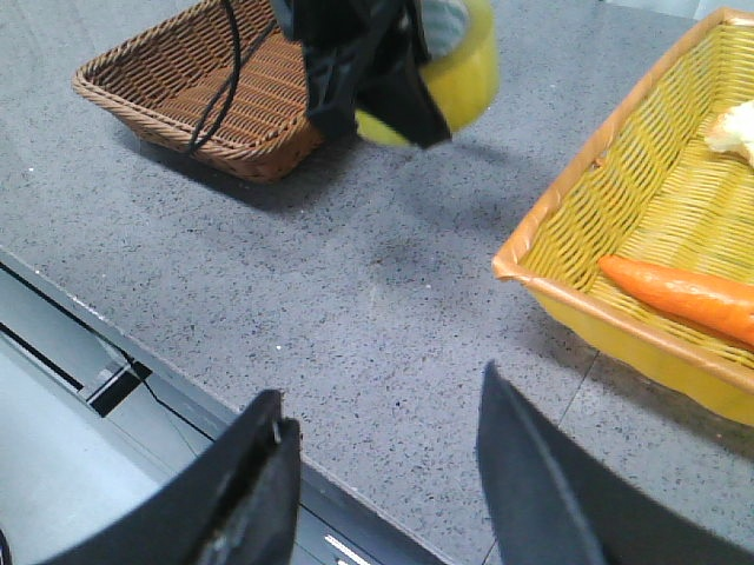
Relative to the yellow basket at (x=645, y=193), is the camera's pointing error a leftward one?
yes
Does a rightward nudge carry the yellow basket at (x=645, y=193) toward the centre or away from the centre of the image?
away from the centre
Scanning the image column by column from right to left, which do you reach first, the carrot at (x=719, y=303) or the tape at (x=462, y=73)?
the carrot
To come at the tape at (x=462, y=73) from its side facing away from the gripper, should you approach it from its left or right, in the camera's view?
right
